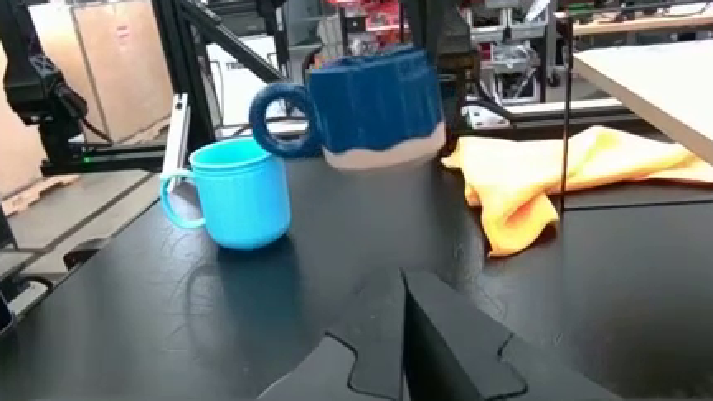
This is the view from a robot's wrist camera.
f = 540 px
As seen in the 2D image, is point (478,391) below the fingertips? yes
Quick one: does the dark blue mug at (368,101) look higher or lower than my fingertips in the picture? higher
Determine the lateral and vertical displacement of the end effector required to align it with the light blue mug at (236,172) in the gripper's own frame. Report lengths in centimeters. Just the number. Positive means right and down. -11.0, 9.2
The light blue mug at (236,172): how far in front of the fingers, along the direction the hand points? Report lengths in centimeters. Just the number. 35.7
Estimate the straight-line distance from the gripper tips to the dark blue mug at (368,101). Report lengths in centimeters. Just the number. 31.0
